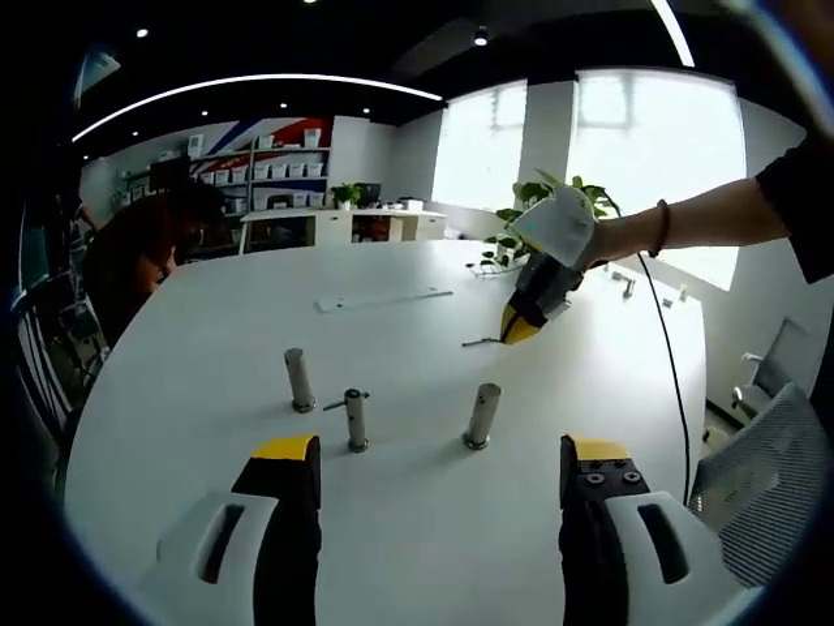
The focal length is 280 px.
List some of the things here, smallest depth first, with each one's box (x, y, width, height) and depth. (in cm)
metal cylinder: [344, 389, 25, 64]; 19.1 cm
metal cylinder: [463, 383, 39, 67]; 22.9 cm
metal cylinder: [284, 348, 31, 65]; 24.2 cm
green potted plant: [480, 170, 134, 100]; 78.2 cm
white cabinet: [313, 211, 39, 34]; 269.6 cm
green potted plant: [331, 183, 30, 27]; 304.3 cm
white cabinet: [414, 215, 30, 26]; 331.0 cm
white storage bin: [232, 166, 16, 17]; 364.5 cm
white storage bin: [304, 129, 18, 20]; 401.7 cm
white storage bin: [306, 163, 17, 14]; 435.1 cm
white storage bin: [309, 192, 15, 15]; 458.4 cm

